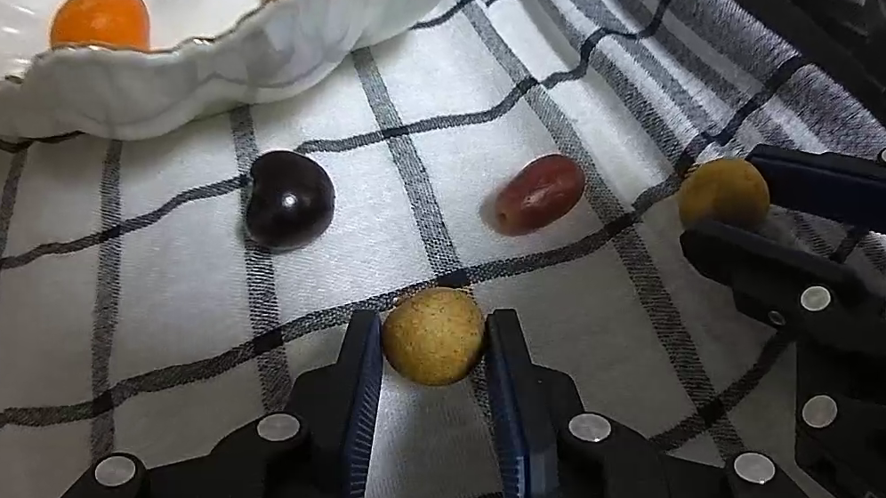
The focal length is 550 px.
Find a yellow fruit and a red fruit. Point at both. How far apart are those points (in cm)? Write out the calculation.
Yellow fruit: at (435, 338), depth ≈ 11.0 cm
Red fruit: at (539, 193), depth ≈ 16.0 cm
Gap in the image plane ≈ 4.3 cm
Depth gap = 16.0 − 11.0 = 5.0 cm
Straight-line distance = √(gap in the image plane² + depth gap²) = √(4.3² + 5.0²) = 6.6 cm
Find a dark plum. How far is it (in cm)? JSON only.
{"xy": [290, 200], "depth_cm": 14.7}
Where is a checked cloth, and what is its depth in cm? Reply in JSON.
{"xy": [39, 293], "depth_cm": 14.2}
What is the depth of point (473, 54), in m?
0.216
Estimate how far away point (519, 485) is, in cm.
6.8
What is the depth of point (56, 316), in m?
0.138
